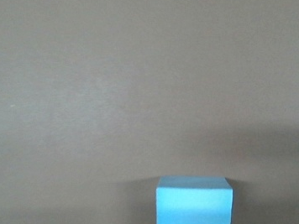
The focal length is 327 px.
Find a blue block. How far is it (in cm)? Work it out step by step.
Position in the image: (193, 218)
Edge pixels: (157, 218), (231, 220)
Apparent size = √((231 − 157)² + (220 − 218)²) = 74 px
Real size ≈ 5.8 cm
Depth = focal length × real size ÷ apparent size = 327 × 5.8 ÷ 74 = 25.6 cm
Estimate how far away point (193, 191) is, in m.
0.253
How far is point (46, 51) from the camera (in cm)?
30.5
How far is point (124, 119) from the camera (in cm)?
30.7
